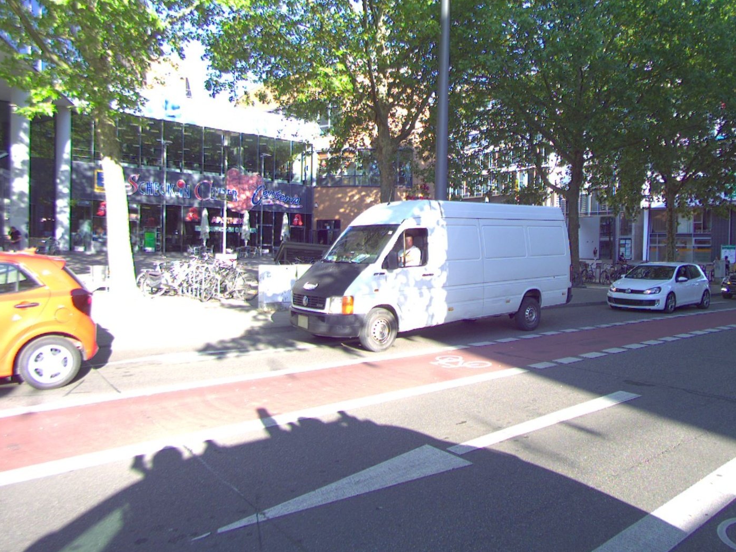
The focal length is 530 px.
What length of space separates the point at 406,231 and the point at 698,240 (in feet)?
186

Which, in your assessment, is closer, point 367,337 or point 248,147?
point 367,337

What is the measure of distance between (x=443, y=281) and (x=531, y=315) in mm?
2704

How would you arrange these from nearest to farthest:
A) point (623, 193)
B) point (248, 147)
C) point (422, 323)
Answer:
point (422, 323) < point (623, 193) < point (248, 147)

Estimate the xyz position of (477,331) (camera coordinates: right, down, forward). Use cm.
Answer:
(220, 106, 1049)

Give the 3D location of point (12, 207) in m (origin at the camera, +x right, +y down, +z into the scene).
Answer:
(-18.12, -3.36, 27.54)

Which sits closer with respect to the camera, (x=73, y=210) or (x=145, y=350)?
(x=145, y=350)

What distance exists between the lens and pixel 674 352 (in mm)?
8273

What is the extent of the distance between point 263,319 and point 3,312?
5438mm

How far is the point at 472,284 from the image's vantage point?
31.7ft

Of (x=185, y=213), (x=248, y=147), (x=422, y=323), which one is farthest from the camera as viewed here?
(x=248, y=147)

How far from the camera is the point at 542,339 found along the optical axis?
9.41 metres

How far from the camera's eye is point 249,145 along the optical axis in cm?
4905

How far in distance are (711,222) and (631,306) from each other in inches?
2091

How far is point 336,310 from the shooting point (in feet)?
27.1

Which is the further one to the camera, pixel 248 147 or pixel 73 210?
pixel 248 147

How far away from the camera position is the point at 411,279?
8.74 metres

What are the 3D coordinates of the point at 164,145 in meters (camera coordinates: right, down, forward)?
(-14.63, -9.08, 38.24)

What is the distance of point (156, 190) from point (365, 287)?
35.1 metres

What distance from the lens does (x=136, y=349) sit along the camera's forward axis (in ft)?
26.8

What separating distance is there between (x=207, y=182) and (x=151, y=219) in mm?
4985

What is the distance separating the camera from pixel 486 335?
9958 millimetres

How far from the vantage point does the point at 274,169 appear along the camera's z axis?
44.3m
